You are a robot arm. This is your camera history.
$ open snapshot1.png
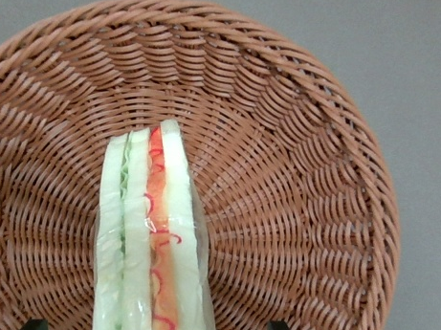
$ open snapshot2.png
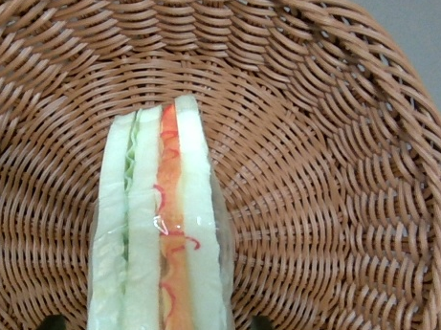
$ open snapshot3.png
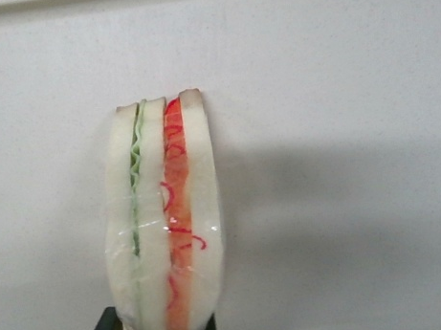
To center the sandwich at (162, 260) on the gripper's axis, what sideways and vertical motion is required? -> 0.3 cm right, then 3.8 cm up.
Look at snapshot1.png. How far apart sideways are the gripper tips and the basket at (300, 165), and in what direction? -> 8.9 cm right.
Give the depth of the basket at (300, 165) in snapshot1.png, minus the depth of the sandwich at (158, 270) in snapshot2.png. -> 11.8 cm.
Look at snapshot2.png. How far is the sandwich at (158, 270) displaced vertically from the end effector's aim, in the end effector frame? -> 3.4 cm up.
